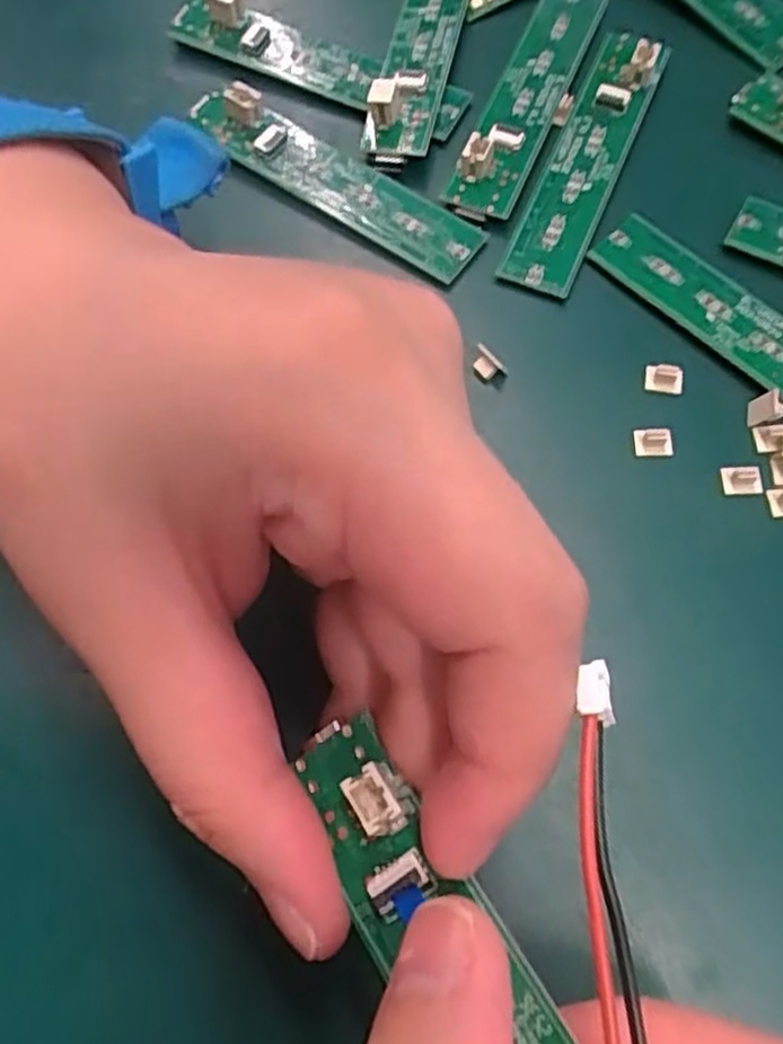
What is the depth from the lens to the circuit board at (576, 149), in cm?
19.8
